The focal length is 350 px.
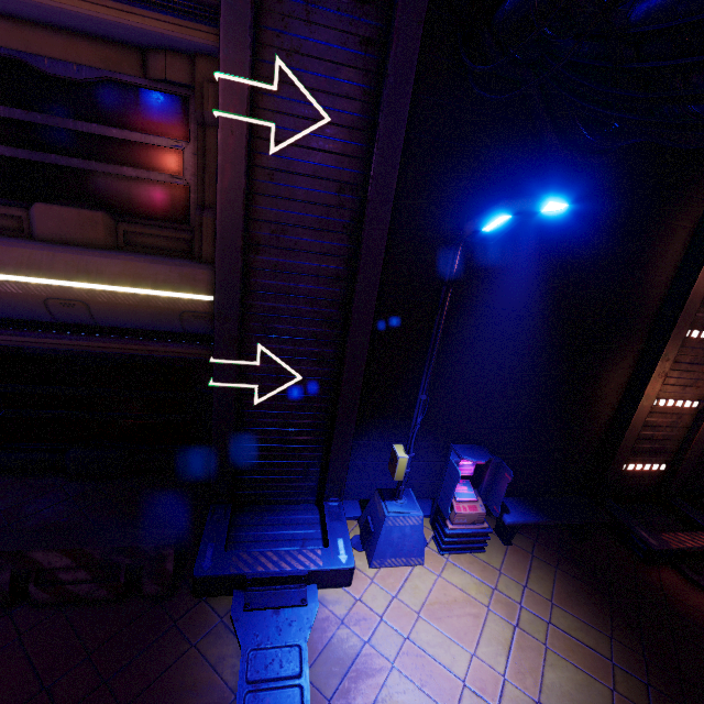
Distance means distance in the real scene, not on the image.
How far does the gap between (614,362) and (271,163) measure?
7.89 meters

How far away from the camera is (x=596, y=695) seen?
4.92m

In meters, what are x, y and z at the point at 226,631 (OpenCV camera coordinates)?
(-1.79, 3.97, 5.00)

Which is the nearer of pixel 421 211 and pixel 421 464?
pixel 421 211

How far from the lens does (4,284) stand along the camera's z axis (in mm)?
5102

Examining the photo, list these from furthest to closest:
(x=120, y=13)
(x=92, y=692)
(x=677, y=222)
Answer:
(x=677, y=222), (x=120, y=13), (x=92, y=692)

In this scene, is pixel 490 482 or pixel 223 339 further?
pixel 490 482

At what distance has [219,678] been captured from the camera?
4.49 metres

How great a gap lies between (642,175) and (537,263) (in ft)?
7.65

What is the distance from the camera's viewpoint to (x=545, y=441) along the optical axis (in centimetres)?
809

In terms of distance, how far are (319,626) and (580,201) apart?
26.9 feet

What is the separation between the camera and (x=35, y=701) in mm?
4047

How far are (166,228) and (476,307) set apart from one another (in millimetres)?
5752

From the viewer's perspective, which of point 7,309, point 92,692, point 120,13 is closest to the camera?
point 92,692

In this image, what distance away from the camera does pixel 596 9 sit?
3680 millimetres

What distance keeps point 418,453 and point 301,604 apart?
11.5 ft

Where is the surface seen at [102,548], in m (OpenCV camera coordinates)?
(-3.54, 2.79, 5.00)

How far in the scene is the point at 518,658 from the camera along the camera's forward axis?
17.2ft

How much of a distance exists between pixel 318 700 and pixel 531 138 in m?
8.63

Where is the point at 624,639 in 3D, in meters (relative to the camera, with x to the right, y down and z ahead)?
(4.44, 4.69, 5.73)

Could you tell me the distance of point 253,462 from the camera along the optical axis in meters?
6.66

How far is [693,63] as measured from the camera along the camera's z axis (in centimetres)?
322

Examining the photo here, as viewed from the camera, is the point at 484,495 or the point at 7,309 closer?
the point at 7,309
